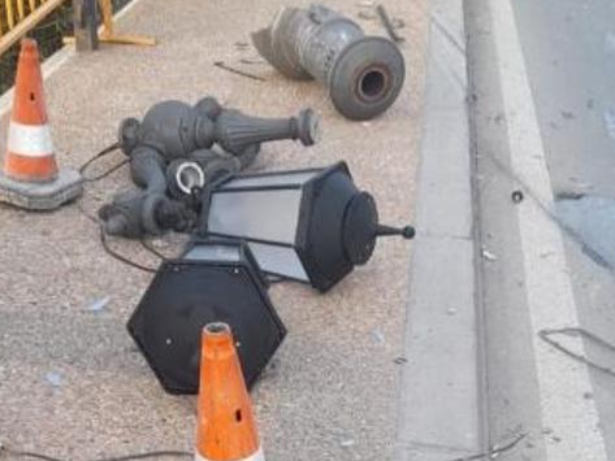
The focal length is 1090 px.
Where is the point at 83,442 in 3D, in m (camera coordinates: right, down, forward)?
(-0.66, 0.62, 3.20)

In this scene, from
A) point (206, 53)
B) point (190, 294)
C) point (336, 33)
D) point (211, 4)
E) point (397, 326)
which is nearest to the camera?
point (190, 294)

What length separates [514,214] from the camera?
206 inches

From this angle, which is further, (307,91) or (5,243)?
(307,91)

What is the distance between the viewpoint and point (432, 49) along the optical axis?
7.30 metres

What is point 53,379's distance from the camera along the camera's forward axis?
3.52 metres

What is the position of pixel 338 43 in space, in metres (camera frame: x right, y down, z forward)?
(0.17, -1.00, 5.80)

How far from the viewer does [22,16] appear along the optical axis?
5421mm

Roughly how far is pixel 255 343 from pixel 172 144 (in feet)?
5.44

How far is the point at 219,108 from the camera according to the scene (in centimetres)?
495

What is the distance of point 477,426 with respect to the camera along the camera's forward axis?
3.40 m

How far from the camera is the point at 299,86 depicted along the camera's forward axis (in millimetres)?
6476

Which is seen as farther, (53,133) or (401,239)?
(53,133)

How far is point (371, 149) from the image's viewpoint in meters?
5.58

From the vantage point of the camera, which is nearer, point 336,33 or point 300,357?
point 300,357

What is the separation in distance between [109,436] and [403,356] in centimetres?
106

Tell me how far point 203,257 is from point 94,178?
176 cm

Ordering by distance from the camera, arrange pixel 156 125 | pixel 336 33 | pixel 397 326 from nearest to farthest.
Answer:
pixel 397 326 → pixel 156 125 → pixel 336 33

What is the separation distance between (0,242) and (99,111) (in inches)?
66.2

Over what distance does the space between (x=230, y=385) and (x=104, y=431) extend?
807mm

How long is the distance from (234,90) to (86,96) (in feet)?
2.81

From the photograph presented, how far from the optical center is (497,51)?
25.6 feet

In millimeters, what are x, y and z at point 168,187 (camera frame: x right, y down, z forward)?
(-586, -181, 4585)
